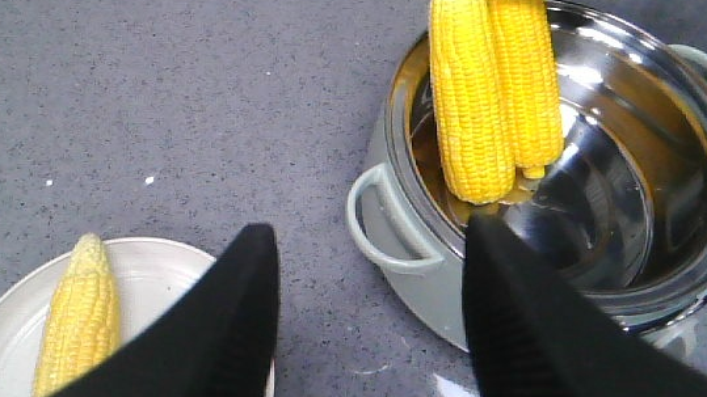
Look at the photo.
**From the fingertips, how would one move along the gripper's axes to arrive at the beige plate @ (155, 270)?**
I can touch the beige plate @ (155, 270) with my fingertips by moving 14.6 centimetres to the left, 20.1 centimetres down and 28.1 centimetres forward.

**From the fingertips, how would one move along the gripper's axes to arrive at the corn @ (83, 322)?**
I can touch the corn @ (83, 322) with my fingertips by moving 16.8 centimetres to the left, 19.0 centimetres down and 21.4 centimetres forward.

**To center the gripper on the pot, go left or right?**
From the hand's current position, the pot is to the right.

